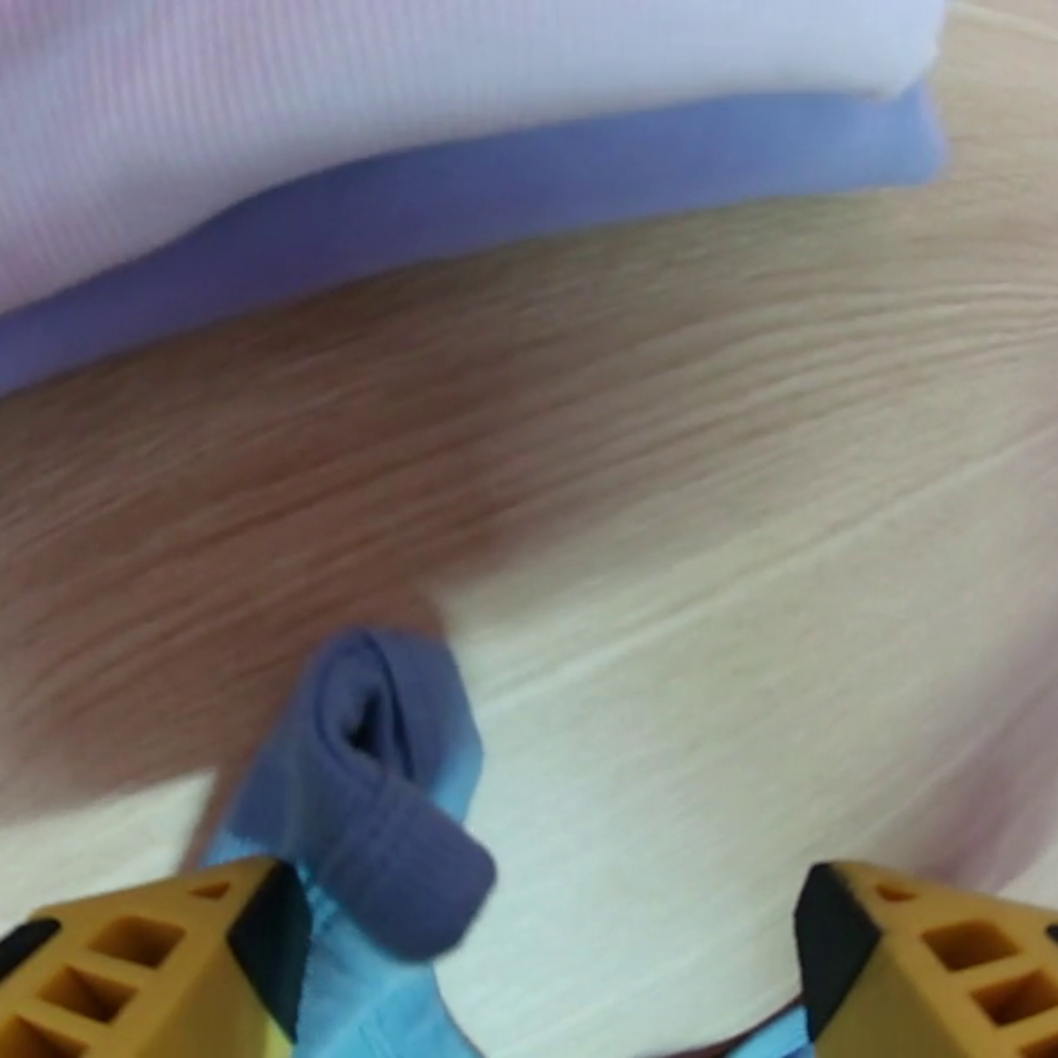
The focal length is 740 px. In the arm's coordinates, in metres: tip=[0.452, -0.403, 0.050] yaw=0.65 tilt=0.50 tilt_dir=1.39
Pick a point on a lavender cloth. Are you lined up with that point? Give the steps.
Lavender cloth: at (364, 218)
Spot straight below the gripper: (480, 794)
Offset right in the image ~ -0.022 m
Offset up in the image ~ 0.088 m
Image right, in the arm's axes = (cos(yaw), sin(yaw)) = (cos(0.65), sin(0.65)) = (0.796, 0.605)
Image up, in the arm's axes = (-sin(yaw), cos(yaw)) = (-0.605, 0.796)
Move = offset right * image right + offset up * image up = -0.022 * (0.796, 0.605) + 0.088 * (-0.605, 0.796) = (-0.071, 0.057) m
New position = tip + move = (0.452, -0.403) + (-0.071, 0.057) = (0.381, -0.346) m
Distance to move = sqrt((-0.071)**2 + 0.057**2) = 0.091 m
Lined up (within 0.02 m)? 0.091 >= 0.02, so no
